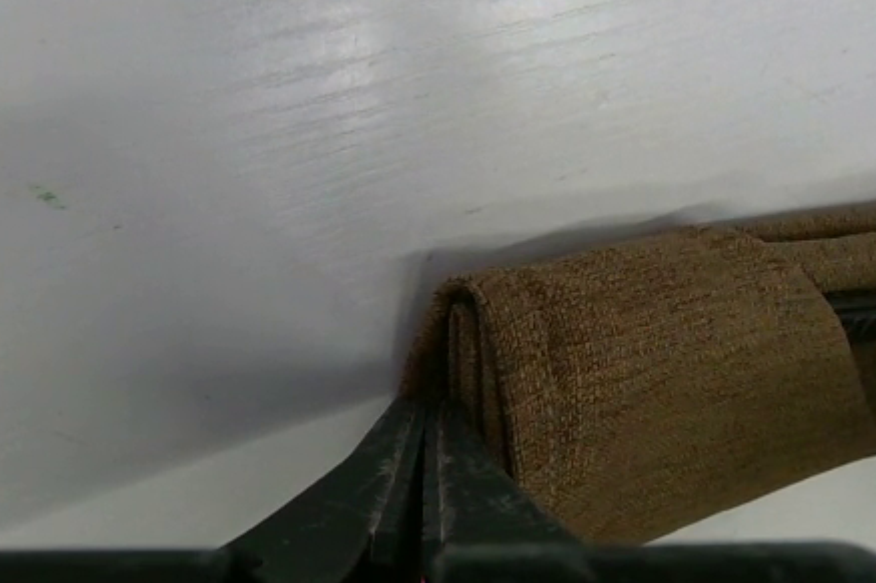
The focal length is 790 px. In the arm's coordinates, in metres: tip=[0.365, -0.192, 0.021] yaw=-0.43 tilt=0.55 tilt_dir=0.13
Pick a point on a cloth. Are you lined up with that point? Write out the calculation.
Cloth: at (664, 379)
Where the gripper would land: (407, 380)
Offset right in the image ≈ 0.046 m
Offset up in the image ≈ -0.001 m
Image right, in the arm's axes = (cos(yaw), sin(yaw)) = (cos(-0.43), sin(-0.43)) = (0.909, -0.417)
Image up, in the arm's axes = (-sin(yaw), cos(yaw)) = (0.417, 0.909)
Move = offset right * image right + offset up * image up = 0.046 * (0.909, -0.417) + (-0.001) * (0.417, 0.909) = (0.041, -0.020) m
Target = tip + move = (0.365, -0.192) + (0.041, -0.020) = (0.406, -0.212) m
Distance to move = sqrt(0.041^2 + (-0.020)^2) = 0.046 m
Lined up (within 0.02 m)? 0.046 >= 0.02, so no
